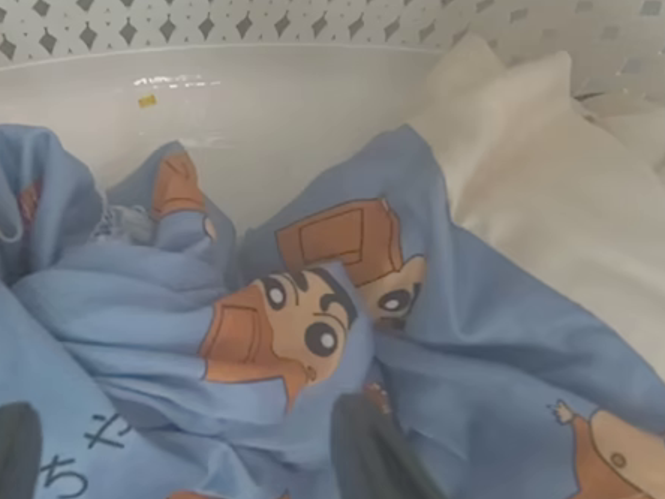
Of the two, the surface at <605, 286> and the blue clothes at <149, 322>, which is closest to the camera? The blue clothes at <149, 322>
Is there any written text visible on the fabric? Yes, there is.
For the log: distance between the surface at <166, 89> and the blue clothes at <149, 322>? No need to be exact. Approx. 108 millimetres
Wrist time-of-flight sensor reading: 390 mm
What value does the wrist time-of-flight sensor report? 390 mm
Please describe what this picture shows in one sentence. The picture shows blue fabric printed with cartoon characters, alongside cream-coloured fabric, lying in a white perforated basket, with two dark gripper fingers visible at the lower edge.
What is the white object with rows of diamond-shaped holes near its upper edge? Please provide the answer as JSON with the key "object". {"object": "basket"}
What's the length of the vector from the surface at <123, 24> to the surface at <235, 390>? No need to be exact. Approx. 108 millimetres
